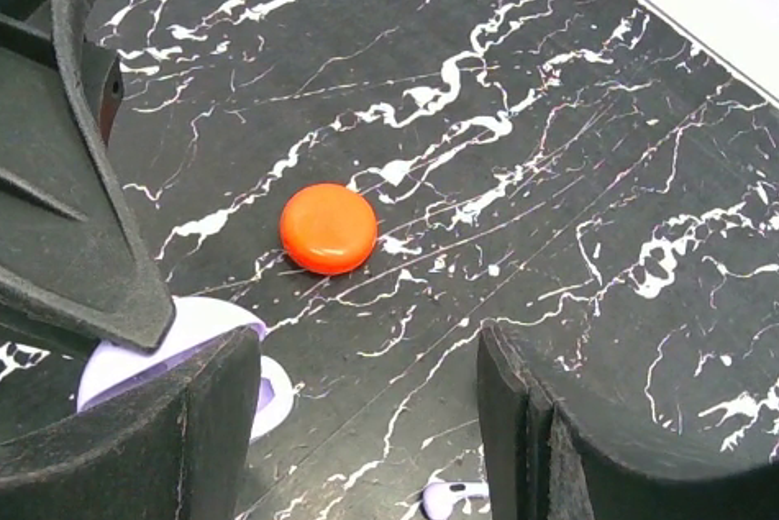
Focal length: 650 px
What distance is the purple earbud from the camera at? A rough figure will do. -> 28 cm.
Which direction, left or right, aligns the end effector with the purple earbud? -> Right.
